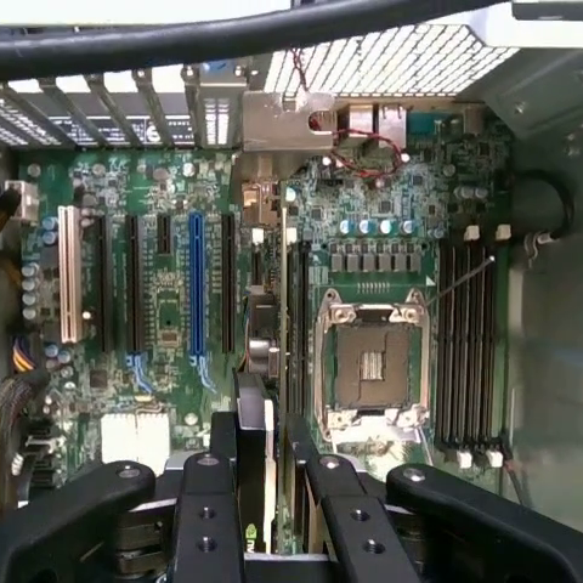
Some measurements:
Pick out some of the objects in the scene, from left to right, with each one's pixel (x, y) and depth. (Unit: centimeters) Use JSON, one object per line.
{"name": "black yellow cable bundle", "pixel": [22, 361], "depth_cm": 28.2}
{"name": "metal slot cover", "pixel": [69, 235], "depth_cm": 30.0}
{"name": "black PCIe slot", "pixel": [105, 327], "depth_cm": 31.0}
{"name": "black PCIe slot", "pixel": [135, 316], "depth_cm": 31.0}
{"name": "black RAM slot", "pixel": [164, 238], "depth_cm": 30.6}
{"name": "green motherboard", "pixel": [170, 252], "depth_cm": 30.7}
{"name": "blue PCIe slot", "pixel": [197, 221], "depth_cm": 30.8}
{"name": "black PCIe slot", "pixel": [228, 299], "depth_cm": 30.9}
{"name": "black RAM slot", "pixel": [256, 267], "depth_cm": 31.0}
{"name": "CPU socket", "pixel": [371, 372], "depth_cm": 31.8}
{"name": "red wire", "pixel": [397, 159], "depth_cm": 30.3}
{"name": "black PCIe slot", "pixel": [442, 418], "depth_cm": 31.9}
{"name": "black PCIe slot", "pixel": [476, 303], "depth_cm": 31.5}
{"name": "black PCIe slot", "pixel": [488, 292], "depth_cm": 31.3}

